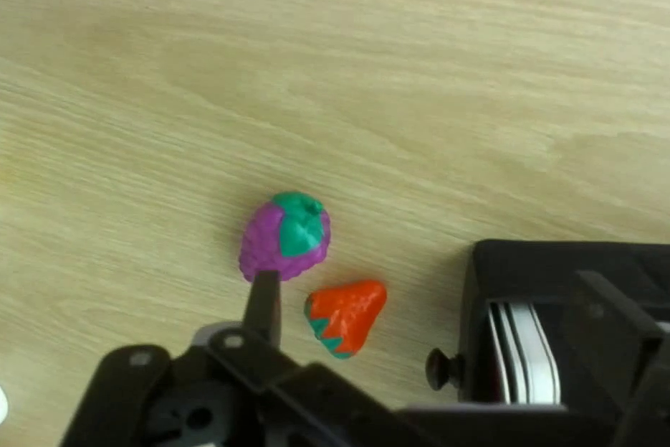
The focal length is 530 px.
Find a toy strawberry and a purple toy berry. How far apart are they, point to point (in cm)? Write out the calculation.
Toy strawberry: at (347, 316), depth ≈ 31.0 cm
Purple toy berry: at (264, 245), depth ≈ 29.5 cm
Gap in the image plane ≈ 6.3 cm
Depth gap = 31.0 - 29.5 = 1.5 cm
Straight-line distance = √(gap in the image plane² + depth gap²) = √(6.3² + 1.5²) = 6.5 cm
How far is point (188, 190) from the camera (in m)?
0.34
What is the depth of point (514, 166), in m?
0.29
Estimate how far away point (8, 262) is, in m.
0.40
